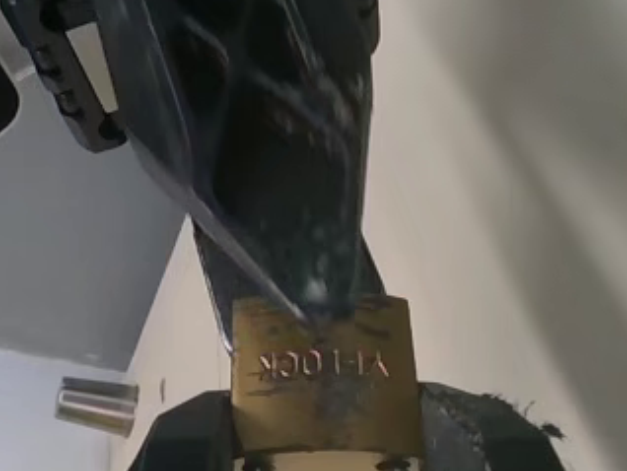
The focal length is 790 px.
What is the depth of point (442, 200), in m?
0.27
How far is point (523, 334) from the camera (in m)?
0.21
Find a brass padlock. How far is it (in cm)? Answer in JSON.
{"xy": [324, 399], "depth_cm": 9.5}
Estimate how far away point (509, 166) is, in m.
0.23
